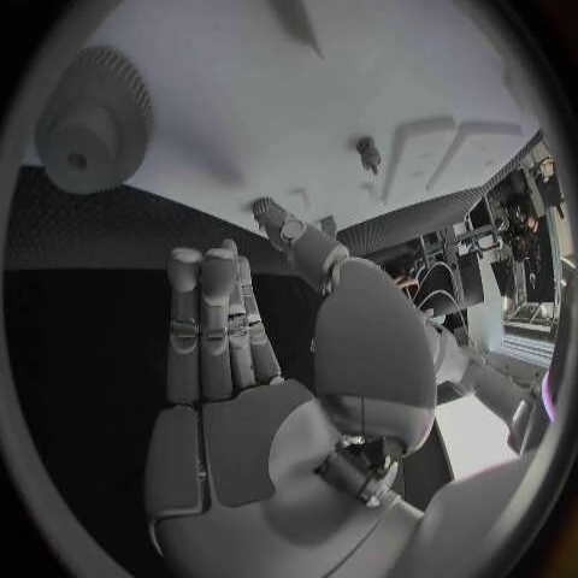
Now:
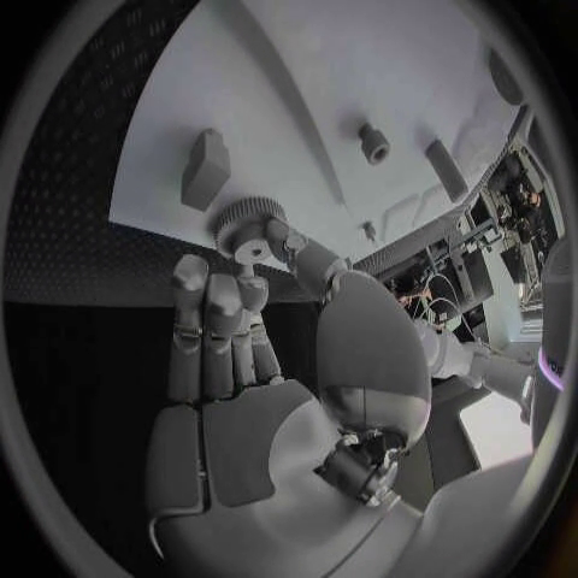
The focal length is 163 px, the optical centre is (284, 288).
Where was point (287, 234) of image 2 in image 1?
moved
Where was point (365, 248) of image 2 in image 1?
[356, 206]
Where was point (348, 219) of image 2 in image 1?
[324, 113]
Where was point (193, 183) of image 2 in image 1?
moved
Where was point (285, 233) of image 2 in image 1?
moved
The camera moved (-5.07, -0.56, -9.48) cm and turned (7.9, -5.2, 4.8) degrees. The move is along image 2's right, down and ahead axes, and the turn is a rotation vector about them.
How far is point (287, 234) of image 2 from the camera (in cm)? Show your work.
Same point in image 1: it moved, so can't triangulate
Depth by eye: about 9.7 cm
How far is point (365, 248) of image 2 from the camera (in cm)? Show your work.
Same point in image 1: (356, 206)
Lens distortion: too large to triangulate
Depth by eye: about 28.1 cm
